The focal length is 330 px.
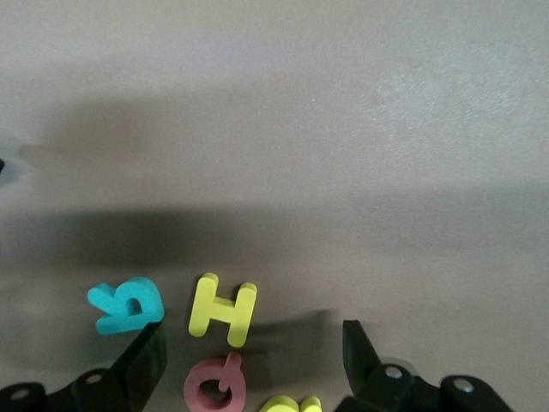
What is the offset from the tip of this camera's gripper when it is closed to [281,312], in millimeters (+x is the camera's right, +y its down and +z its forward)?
(14, -6, 7)

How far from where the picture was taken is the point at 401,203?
16.0cm

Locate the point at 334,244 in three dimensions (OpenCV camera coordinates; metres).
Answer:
(0.029, 0.018, 0.165)

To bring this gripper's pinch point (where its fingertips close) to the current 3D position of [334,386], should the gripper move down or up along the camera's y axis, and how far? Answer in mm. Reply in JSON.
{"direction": "down", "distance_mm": 35}

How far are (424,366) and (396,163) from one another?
0.10 metres

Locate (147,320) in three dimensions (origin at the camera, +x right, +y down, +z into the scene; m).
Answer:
(-0.066, 0.058, 0.170)

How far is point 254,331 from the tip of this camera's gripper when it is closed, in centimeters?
1.1

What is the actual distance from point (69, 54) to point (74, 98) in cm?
2.1

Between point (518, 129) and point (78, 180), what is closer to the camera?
point (518, 129)

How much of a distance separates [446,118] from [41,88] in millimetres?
200

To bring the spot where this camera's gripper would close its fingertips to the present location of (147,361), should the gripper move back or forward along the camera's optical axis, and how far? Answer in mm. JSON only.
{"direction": "back", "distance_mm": 35}

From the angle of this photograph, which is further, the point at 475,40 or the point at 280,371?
the point at 280,371

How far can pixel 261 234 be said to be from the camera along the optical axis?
0.549ft

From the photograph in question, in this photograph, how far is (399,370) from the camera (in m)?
0.11

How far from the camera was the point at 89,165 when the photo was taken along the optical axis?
0.17 metres

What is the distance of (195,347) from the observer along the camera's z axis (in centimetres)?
17.8

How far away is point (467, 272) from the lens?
0.16m

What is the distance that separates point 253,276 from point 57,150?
12.1cm

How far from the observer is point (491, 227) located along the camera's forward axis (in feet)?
0.52

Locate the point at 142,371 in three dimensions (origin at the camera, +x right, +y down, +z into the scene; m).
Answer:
(-0.050, 0.062, 0.124)

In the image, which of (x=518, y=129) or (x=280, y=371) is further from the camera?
(x=280, y=371)

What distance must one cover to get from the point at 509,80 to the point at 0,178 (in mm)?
257

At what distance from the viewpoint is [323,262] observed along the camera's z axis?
0.545 feet

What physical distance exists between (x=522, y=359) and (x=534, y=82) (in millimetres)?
133

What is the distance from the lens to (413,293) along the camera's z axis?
0.539 feet
